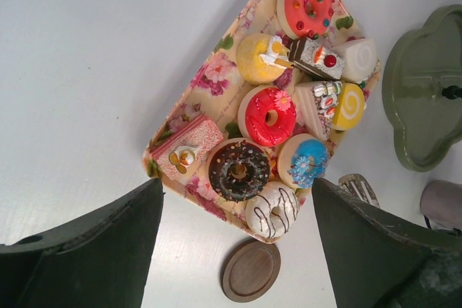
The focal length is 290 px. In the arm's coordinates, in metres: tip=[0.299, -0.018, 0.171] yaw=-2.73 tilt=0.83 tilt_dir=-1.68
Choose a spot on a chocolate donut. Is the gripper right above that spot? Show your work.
Chocolate donut: at (238, 160)
Spot straight below the gripper: (173, 146)
Offset right in the picture ≈ 0.065 m
Offset up in the picture ≈ -0.019 m
Picture right, in the arm's axes = (cos(yaw), sin(yaw)) = (cos(-2.73), sin(-2.73)) = (-0.916, -0.400)
Picture up, in the arm's axes = (-sin(yaw), cos(yaw)) = (0.400, -0.916)
Move = offset right × picture right + offset up × picture up = 0.065 × (-0.916, -0.400) + (-0.019) × (0.400, -0.916) = (-0.067, -0.009) m
New position = tip + move = (0.299, -0.018) + (-0.067, -0.009) = (0.232, -0.027) m
Length of the move = √((-0.067)² + (-0.009)²) = 0.068 m
Lined up (within 0.02 m)? 0.068 ≥ 0.02, so no
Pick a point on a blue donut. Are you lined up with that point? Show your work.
Blue donut: at (310, 156)
Spot straight below the gripper: (173, 146)
Offset right in the picture ≈ 0.164 m
Offset up in the picture ≈ -0.028 m
Picture right, in the arm's axes = (cos(yaw), sin(yaw)) = (cos(-2.73), sin(-2.73)) = (-0.916, -0.400)
Picture up, in the arm's axes = (-sin(yaw), cos(yaw)) = (0.400, -0.916)
Move = offset right × picture right + offset up × picture up = 0.164 × (-0.916, -0.400) + (-0.028) × (0.400, -0.916) = (-0.161, -0.040) m
New position = tip + move = (0.299, -0.018) + (-0.161, -0.040) = (0.138, -0.058) m
Length of the move = √((-0.161)² + (-0.040)²) = 0.166 m
Lined up (within 0.02 m)? 0.166 ≥ 0.02, so no
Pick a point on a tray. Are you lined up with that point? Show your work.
Tray: at (217, 90)
Spot straight below the gripper: (173, 146)
Offset right in the picture ≈ 0.058 m
Offset up in the picture ≈ 0.051 m
Picture right, in the arm's axes = (cos(yaw), sin(yaw)) = (cos(-2.73), sin(-2.73)) = (-0.916, -0.400)
Picture up, in the arm's axes = (-sin(yaw), cos(yaw)) = (0.400, -0.916)
Move = offset right × picture right + offset up × picture up = 0.058 × (-0.916, -0.400) + 0.051 × (0.400, -0.916) = (-0.033, -0.070) m
New position = tip + move = (0.299, -0.018) + (-0.033, -0.070) = (0.266, -0.088) m
Length of the move = √((-0.033)² + (-0.070)²) = 0.077 m
Lined up (within 0.02 m)? 0.077 ≥ 0.02, so no
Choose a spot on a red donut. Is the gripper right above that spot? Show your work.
Red donut: at (267, 109)
Spot straight below the gripper: (173, 146)
Offset right in the picture ≈ 0.101 m
Offset up in the picture ≈ 0.031 m
Picture right, in the arm's axes = (cos(yaw), sin(yaw)) = (cos(-2.73), sin(-2.73)) = (-0.916, -0.400)
Picture up, in the arm's axes = (-sin(yaw), cos(yaw)) = (0.400, -0.916)
Move = offset right × picture right + offset up × picture up = 0.101 × (-0.916, -0.400) + 0.031 × (0.400, -0.916) = (-0.080, -0.069) m
New position = tip + move = (0.299, -0.018) + (-0.080, -0.069) = (0.219, -0.087) m
Length of the move = √((-0.080)² + (-0.069)²) = 0.106 m
Lined up (within 0.02 m)? 0.106 ≥ 0.02, so no
